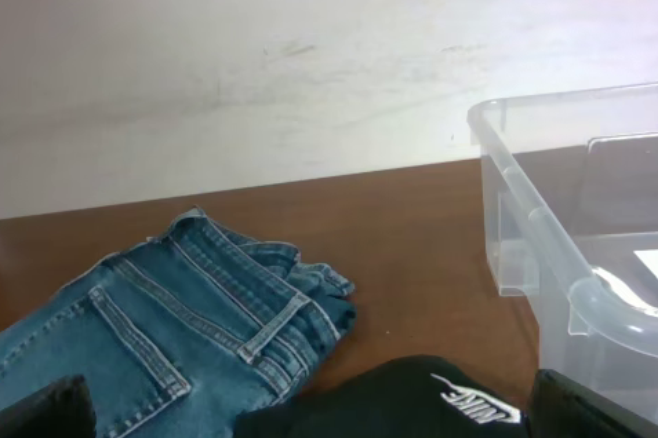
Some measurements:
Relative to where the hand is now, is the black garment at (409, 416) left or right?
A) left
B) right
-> B)
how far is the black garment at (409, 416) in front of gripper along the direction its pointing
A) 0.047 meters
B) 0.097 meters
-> B)
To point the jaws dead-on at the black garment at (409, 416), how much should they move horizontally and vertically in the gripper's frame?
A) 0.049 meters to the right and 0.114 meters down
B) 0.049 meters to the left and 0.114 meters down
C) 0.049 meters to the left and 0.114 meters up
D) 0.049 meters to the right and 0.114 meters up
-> A)
